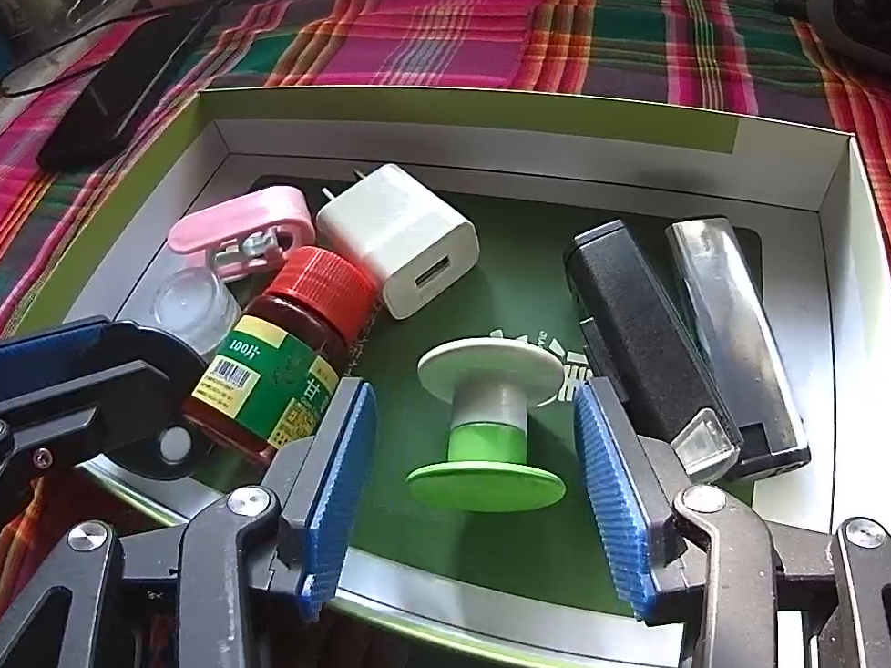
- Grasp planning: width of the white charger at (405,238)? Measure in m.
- 0.03 m
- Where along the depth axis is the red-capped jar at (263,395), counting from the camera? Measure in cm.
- 12 cm
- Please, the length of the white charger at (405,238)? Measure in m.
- 0.04 m
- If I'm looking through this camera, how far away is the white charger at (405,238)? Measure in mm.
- 153 mm
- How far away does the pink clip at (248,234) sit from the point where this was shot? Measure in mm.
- 164 mm
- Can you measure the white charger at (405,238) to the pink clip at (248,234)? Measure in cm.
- 5 cm
